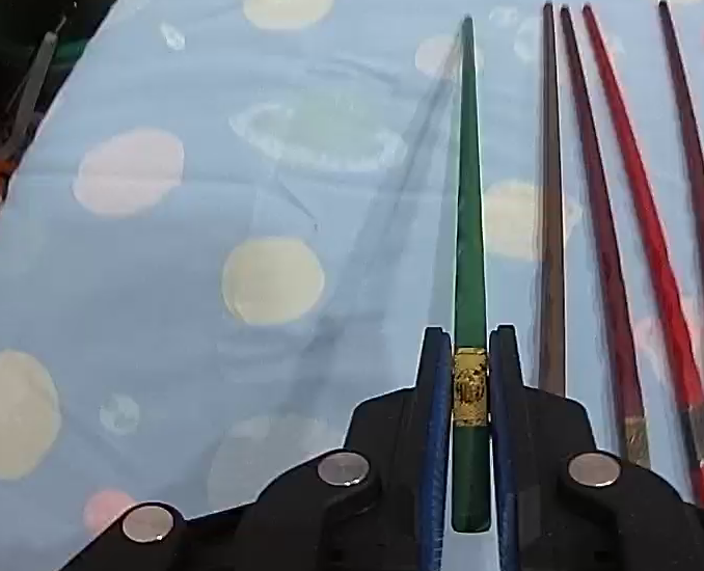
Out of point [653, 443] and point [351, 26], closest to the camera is point [653, 443].
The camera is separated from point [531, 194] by 22.3 centimetres.
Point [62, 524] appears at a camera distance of 18.1 centimetres.
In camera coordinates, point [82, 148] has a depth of 25.6 centimetres.
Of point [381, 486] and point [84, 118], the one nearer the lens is point [381, 486].
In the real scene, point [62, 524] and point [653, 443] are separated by 18.5 centimetres, point to point.
